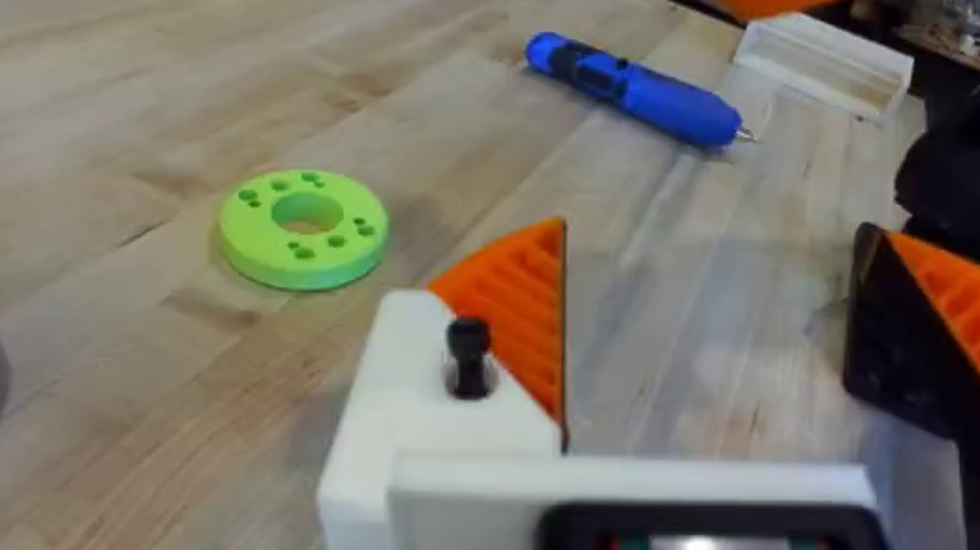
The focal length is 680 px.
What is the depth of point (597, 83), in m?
0.616
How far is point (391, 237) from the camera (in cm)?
41.6
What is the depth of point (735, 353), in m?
0.409
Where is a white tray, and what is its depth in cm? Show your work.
Location: (825, 62)
Opposite edges: (745, 32), (902, 95)
Size in pixels = √((902 − 745)² + (95 − 32)²) = 169 px
Actual size ≈ 18.6 cm
Distance = focal length × actual size ÷ size in pixels = 680 × 18.6 ÷ 169 = 74.8 cm
